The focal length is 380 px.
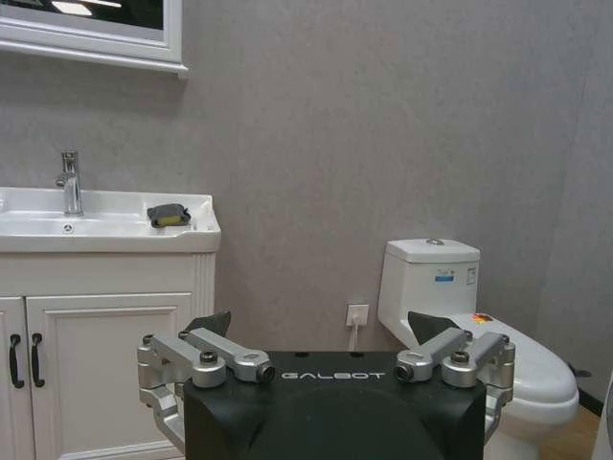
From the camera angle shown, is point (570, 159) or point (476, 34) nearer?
point (476, 34)

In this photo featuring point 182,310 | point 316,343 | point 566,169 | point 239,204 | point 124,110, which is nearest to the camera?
point 182,310

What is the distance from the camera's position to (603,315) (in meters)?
1.639

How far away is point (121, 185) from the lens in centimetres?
118.0

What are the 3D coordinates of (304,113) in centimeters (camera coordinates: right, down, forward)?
(0.9, -41.9, 129.6)

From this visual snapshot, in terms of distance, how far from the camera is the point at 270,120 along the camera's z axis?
1.268 metres

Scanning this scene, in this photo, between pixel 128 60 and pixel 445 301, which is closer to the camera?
pixel 128 60

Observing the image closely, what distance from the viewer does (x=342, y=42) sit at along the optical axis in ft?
4.202

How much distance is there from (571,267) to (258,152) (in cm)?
151.8

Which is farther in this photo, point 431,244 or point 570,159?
point 570,159

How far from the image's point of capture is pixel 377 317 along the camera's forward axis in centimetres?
155.1

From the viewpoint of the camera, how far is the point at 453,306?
4.691 ft

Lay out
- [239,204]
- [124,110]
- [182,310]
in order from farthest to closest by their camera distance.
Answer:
1. [239,204]
2. [124,110]
3. [182,310]

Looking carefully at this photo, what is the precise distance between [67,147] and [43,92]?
0.160 m

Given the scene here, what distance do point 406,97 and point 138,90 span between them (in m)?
0.929

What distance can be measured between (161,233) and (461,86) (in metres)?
1.231

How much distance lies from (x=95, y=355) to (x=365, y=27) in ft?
4.224

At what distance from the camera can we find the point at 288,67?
49.12 inches

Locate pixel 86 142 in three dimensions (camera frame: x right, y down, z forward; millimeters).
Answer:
(-650, -280, 1126)

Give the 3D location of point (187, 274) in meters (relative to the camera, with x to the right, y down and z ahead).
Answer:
(-0.256, 0.090, 0.839)

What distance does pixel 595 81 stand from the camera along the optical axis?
5.202ft

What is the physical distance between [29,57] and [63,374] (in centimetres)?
86.9

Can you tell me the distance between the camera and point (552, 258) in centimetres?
179.4
